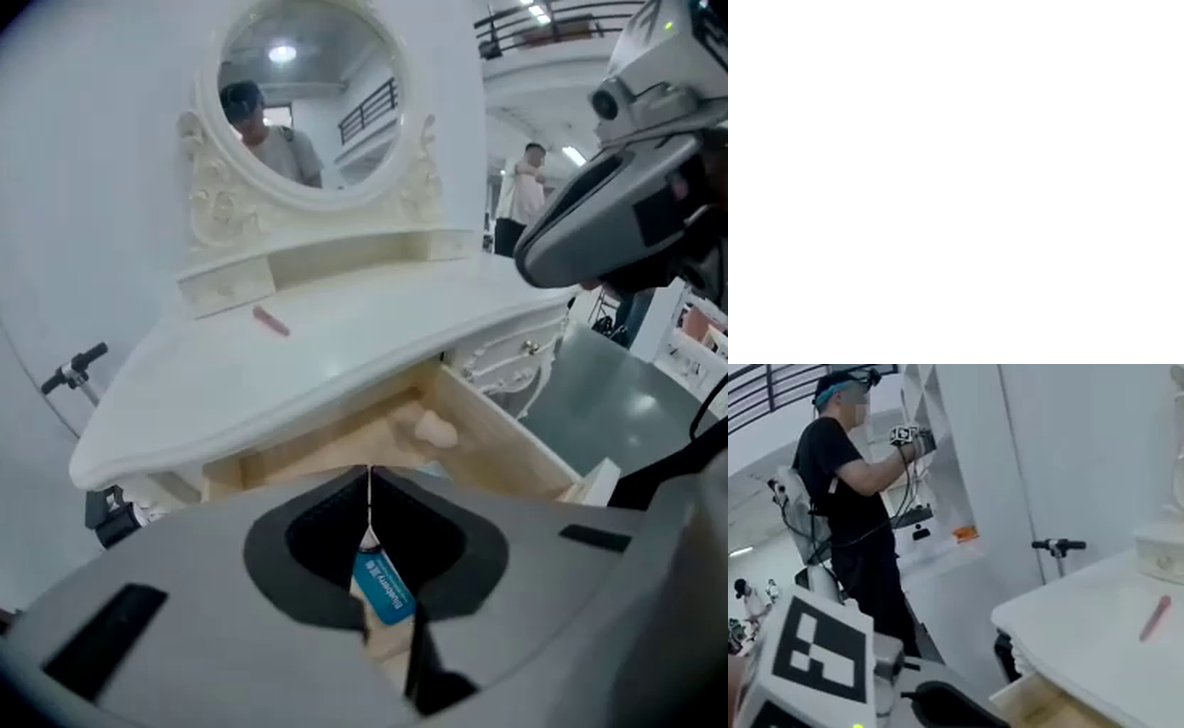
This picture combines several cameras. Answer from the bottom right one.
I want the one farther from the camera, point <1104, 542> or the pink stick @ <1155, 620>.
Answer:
Point <1104, 542>
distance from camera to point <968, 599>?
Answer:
Approximately 108.5 centimetres
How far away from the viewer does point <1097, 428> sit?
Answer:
Approximately 61.8 centimetres
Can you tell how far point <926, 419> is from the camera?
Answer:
Approximately 147.8 centimetres
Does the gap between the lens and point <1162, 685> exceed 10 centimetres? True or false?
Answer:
True
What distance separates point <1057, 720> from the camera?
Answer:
Approximately 30.0 centimetres
